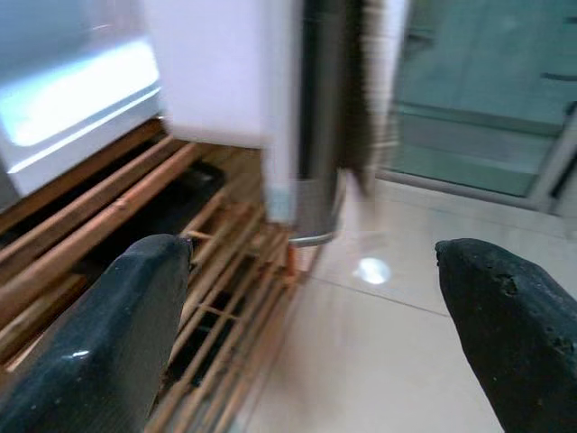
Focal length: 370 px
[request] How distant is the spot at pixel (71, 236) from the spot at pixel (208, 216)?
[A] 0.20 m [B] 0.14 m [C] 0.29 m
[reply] [C]
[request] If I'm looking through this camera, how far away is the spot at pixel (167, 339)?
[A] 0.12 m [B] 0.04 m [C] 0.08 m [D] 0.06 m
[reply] [C]
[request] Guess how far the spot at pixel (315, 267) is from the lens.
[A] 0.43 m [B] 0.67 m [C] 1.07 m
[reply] [C]
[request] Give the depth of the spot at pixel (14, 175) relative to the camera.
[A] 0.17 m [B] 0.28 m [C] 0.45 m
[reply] [B]
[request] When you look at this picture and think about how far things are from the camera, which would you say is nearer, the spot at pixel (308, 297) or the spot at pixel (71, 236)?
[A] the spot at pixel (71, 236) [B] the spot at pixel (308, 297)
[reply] [A]
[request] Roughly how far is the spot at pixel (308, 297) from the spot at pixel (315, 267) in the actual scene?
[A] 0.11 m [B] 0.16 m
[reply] [A]
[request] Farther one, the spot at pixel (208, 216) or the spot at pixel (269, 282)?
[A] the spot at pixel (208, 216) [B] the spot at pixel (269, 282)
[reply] [B]
